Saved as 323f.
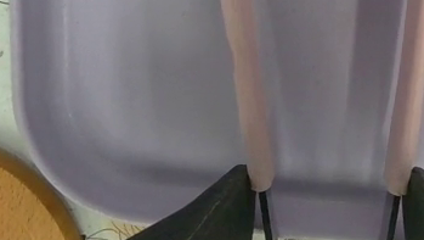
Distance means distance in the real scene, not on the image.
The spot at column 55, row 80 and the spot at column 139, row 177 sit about 0.036 meters from each other.
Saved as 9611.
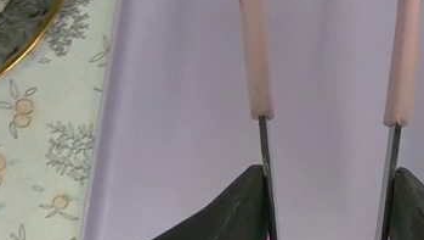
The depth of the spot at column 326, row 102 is 0.312 meters.
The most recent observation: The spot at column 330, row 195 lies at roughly 0.314 meters from the camera.
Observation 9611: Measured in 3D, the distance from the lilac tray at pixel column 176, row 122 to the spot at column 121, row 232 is 0.072 meters.
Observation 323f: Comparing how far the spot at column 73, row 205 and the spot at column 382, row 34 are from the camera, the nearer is the spot at column 382, row 34.
